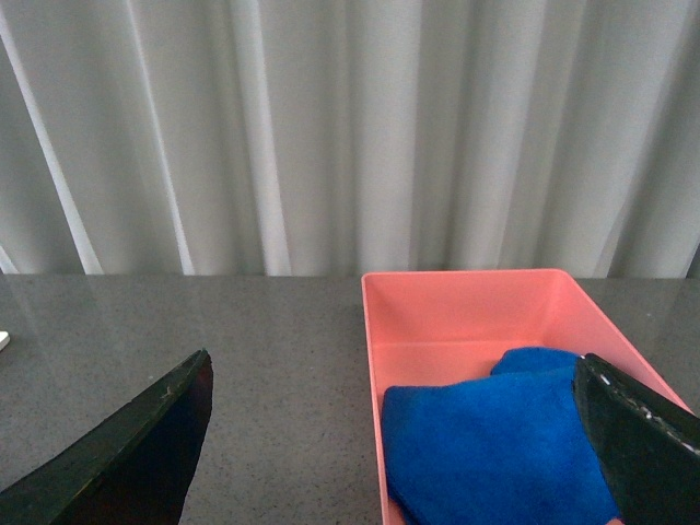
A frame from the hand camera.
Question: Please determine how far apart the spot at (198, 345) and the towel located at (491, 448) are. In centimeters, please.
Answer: approx 38.0 cm

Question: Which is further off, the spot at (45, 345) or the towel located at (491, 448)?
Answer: The spot at (45, 345).

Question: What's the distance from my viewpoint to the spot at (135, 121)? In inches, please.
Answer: The spot at (135, 121) sits about 24.5 in away.

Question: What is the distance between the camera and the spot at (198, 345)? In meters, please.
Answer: 0.565 m or so.

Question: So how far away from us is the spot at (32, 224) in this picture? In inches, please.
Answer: About 27.5 in.

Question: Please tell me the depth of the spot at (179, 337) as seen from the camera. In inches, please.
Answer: I'd estimate 22.8 in.

